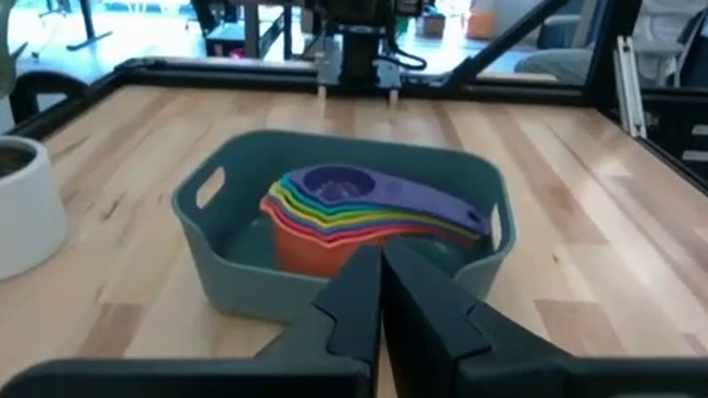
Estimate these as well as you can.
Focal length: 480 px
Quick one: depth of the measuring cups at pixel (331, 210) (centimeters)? About 31.3 centimeters.
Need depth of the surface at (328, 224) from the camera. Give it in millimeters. About 307 millimeters.
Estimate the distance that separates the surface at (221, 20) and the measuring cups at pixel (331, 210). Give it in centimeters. About 335.0 centimeters.
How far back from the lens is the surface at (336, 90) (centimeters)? About 77.7 centimeters.
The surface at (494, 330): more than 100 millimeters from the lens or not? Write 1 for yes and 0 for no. 0
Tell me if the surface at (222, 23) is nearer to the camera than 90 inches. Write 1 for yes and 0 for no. 0
